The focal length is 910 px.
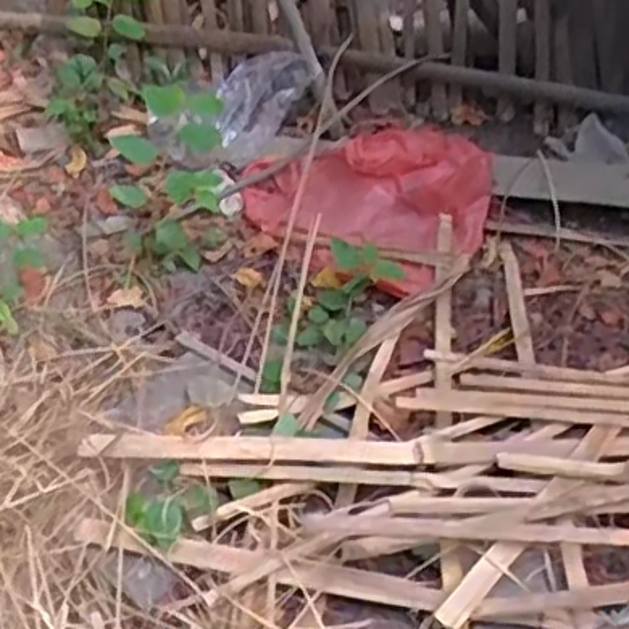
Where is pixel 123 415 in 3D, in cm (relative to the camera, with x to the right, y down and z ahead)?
(-22.0, 11.6, 104.9)

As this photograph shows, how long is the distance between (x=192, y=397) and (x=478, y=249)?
1.688 feet

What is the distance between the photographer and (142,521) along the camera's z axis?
0.950 meters

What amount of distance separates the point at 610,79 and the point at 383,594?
0.930 meters

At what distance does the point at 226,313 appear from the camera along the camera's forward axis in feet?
4.154

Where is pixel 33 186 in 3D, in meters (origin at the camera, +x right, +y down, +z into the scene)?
(-0.456, -0.208, 1.481)

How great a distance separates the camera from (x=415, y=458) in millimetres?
1016

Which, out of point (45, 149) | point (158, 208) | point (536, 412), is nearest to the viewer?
point (536, 412)

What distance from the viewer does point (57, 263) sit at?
1.338m

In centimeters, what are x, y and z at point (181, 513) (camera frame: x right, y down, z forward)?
(-13.9, 20.7, 94.6)

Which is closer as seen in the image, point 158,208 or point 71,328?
point 71,328

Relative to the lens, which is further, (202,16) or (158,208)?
(202,16)

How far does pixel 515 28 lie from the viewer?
4.853ft

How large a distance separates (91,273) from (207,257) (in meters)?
0.171

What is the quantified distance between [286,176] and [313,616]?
78.2 cm

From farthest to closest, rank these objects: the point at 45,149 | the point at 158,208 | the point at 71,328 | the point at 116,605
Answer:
1. the point at 45,149
2. the point at 158,208
3. the point at 71,328
4. the point at 116,605

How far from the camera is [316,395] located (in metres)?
1.094

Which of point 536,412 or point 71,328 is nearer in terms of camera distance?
point 536,412

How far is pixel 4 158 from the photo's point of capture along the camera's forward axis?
1.510 m

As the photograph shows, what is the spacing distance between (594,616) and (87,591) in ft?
1.667

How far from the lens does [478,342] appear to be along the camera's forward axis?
4.103 ft

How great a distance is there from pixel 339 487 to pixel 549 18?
85.5 cm

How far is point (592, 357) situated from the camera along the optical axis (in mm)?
1224
